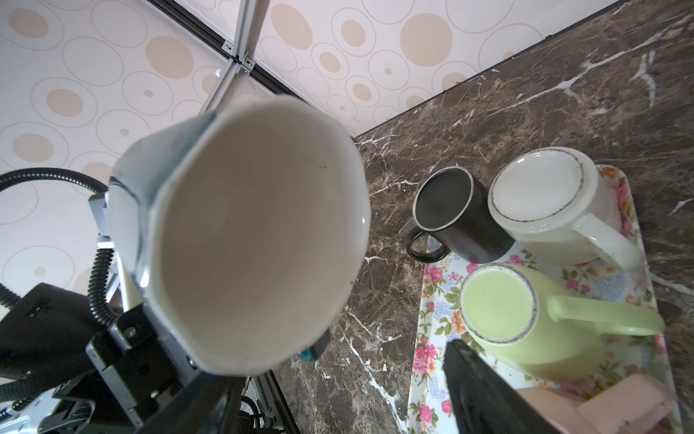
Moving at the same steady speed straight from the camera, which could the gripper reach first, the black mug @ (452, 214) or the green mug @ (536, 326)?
the green mug
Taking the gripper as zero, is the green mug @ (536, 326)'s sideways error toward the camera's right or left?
right
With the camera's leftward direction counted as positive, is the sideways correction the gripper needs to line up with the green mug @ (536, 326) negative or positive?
negative
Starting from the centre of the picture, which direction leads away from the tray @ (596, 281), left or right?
left
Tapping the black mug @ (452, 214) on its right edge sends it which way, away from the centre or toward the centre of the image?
toward the centre
